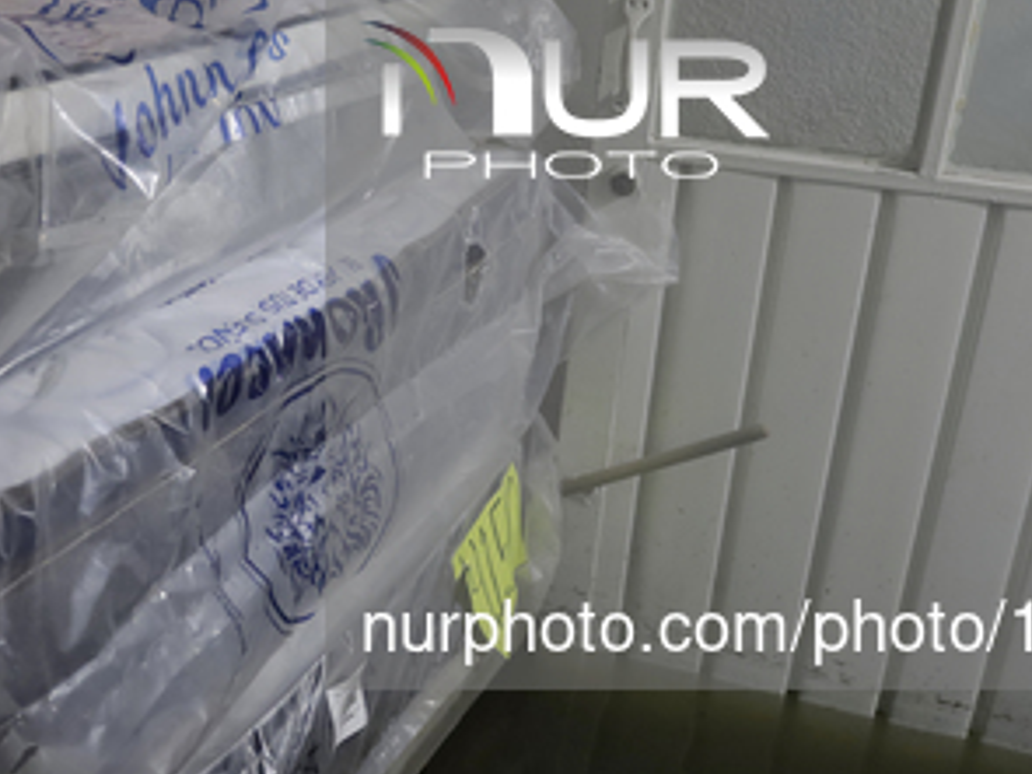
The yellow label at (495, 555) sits 1.79 m from the camera.
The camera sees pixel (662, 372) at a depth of 2.09 m.
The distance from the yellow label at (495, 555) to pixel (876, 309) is 0.61 m.
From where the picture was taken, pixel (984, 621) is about 2.06 m away.
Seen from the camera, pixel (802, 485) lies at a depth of 2.07 m.
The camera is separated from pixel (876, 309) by 1.97 m.
